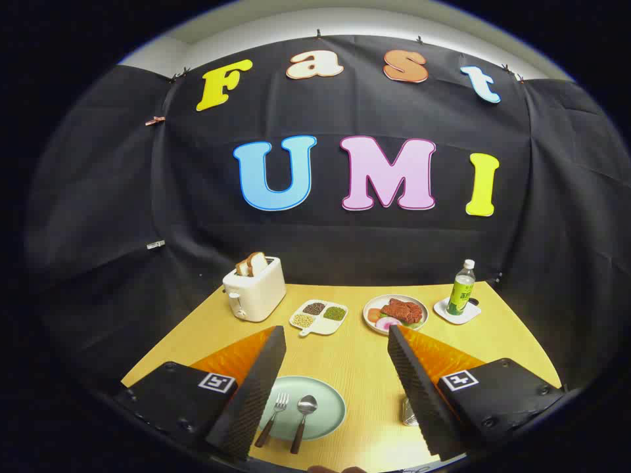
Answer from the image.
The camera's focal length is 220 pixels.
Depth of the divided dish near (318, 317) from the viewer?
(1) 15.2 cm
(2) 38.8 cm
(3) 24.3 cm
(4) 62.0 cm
(4)
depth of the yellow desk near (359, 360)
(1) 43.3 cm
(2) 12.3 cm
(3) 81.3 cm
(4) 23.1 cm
(1)
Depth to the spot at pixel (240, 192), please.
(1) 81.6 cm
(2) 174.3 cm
(1)
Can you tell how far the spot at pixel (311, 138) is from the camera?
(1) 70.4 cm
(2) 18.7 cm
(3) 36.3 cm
(1)
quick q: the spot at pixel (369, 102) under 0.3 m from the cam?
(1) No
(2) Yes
(1)
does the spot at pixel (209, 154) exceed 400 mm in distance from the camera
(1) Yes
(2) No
(1)
